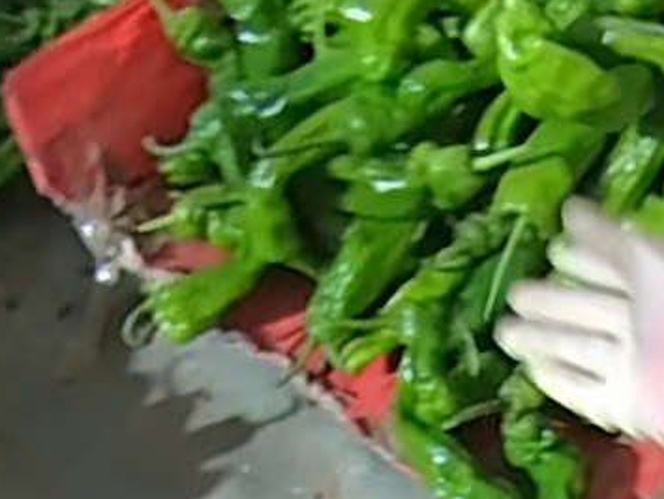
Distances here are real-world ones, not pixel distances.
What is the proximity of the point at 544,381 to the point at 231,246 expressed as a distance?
0.328 meters

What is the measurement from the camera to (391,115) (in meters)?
0.705

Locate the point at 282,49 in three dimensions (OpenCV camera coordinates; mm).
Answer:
(-36, -155, 881)

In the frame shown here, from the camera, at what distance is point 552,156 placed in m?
0.703

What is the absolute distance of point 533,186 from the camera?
0.697 m

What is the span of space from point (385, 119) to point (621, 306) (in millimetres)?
216

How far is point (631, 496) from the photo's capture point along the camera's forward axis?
0.696 metres

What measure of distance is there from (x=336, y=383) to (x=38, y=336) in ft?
0.858

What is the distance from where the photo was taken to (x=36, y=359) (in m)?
0.884

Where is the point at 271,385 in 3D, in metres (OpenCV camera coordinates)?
(-0.044, 0.102, 0.823)

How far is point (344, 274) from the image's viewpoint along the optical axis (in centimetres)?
74.4

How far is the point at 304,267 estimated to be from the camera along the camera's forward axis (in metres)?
0.798

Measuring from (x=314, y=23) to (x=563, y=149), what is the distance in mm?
238

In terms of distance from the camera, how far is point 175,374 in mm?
857

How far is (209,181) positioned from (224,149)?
3.37 inches

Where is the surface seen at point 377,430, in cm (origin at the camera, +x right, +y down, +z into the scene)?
(3.2, 12.7, 76.1)

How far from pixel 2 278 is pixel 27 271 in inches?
0.84

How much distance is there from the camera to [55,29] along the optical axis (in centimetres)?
97.5
